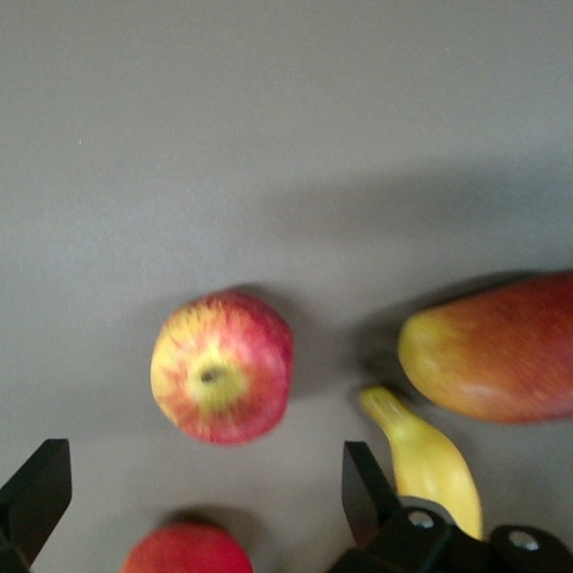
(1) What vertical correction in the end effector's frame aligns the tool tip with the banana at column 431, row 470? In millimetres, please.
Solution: It's 34 millimetres down in the gripper's frame.
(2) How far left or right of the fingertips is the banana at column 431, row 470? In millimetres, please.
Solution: Close to 109 millimetres to the right.
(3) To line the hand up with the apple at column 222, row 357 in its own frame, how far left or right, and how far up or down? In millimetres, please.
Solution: It's 5 millimetres to the right and 29 millimetres up.
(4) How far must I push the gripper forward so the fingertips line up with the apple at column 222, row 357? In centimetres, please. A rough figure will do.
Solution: The apple at column 222, row 357: 4 centimetres.
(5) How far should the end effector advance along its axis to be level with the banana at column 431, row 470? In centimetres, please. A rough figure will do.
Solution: Something like 6 centimetres.
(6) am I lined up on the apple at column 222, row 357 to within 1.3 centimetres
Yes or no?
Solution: No
